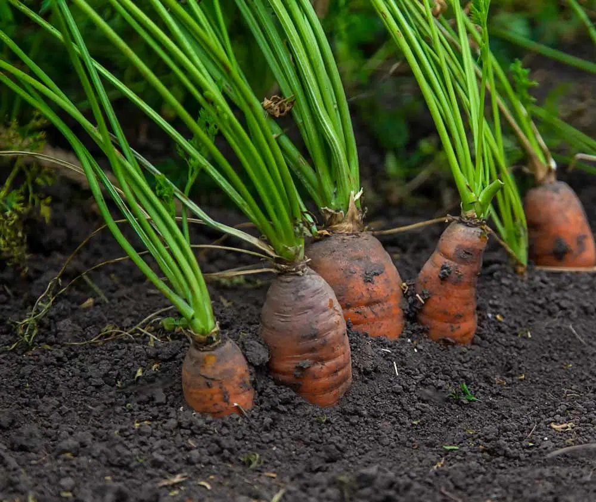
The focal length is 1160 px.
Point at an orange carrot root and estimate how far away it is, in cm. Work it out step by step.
Location: (307, 337)
Edges: (288, 273), (326, 405)
Apparent span = sqrt((326 - 288)^2 + (405 - 273)^2) = 137 px
True span: about 6.3 cm
Depth = focal length * true span / apparent span = 1160 * 6.3 / 137 = 53.3 cm
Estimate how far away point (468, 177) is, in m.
0.569
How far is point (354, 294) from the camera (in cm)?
56.8
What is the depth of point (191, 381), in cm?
51.3
